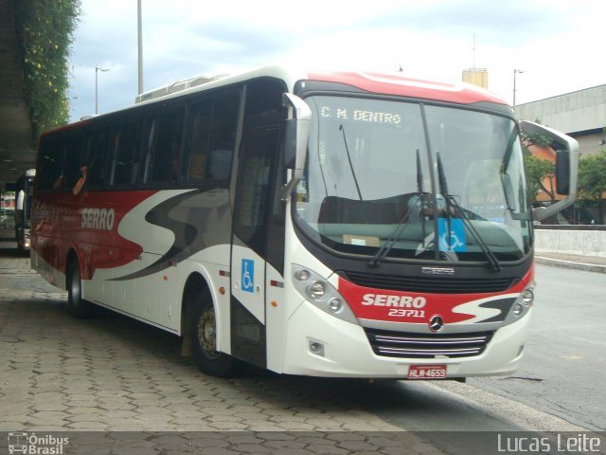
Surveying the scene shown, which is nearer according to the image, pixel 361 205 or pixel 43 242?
pixel 361 205

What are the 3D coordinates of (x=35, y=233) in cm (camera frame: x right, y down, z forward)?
(-503, 12, 1662)

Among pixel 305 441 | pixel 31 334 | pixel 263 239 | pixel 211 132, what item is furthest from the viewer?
pixel 31 334

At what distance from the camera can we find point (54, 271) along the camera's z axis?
1509 cm

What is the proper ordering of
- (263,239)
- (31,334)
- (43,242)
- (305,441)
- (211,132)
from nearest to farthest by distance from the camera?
1. (305,441)
2. (263,239)
3. (211,132)
4. (31,334)
5. (43,242)

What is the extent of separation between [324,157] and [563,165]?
7.71ft

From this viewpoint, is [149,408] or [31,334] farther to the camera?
[31,334]

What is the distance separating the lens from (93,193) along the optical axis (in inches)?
511

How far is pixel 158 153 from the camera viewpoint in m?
10.5

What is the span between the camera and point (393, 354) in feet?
23.5

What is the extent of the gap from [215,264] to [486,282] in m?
2.65

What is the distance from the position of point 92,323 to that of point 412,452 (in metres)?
8.22

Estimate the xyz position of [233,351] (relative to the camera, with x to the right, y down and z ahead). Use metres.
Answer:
(-0.64, 1.13, 8.11)

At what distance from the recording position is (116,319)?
13.9 meters

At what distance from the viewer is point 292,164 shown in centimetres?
692

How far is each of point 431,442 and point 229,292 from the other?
2602 millimetres

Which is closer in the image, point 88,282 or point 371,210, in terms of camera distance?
point 371,210

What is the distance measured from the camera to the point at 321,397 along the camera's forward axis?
8.05 m

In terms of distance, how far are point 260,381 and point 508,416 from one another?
241 cm

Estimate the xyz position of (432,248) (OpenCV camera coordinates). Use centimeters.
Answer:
(107, 18, 732)

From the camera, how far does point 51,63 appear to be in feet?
71.2

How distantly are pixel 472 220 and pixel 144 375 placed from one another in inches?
143

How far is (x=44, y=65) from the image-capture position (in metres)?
21.2
